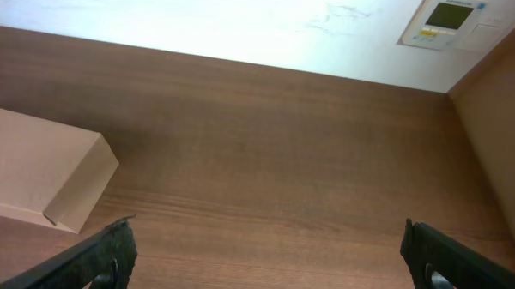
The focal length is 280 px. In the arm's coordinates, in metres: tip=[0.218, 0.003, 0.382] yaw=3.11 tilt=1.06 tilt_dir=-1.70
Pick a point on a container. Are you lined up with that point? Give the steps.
Container: pixel (43, 173)
Where the gripper would land, going straight down: below the picture
Offset right in the picture ≈ -0.272 m
Offset up in the picture ≈ 0.148 m
Picture right, in the arm's axes = (cos(yaw), sin(yaw)) = (cos(3.11), sin(3.11)) = (-1.000, 0.032)
Picture up, in the arm's axes = (-sin(yaw), cos(yaw)) = (-0.032, -1.000)
Move = offset right × picture right + offset up × picture up = -0.272 × (-1.000, 0.032) + 0.148 × (-0.032, -1.000) = (0.267, -0.157) m
New position = tip + move = (0.218, 0.003) + (0.267, -0.157) = (0.485, -0.154) m
Distance to move = √(0.267² + (-0.157)²) = 0.310 m
Lined up (within 0.02 m)? 0.310 ≥ 0.02, so no
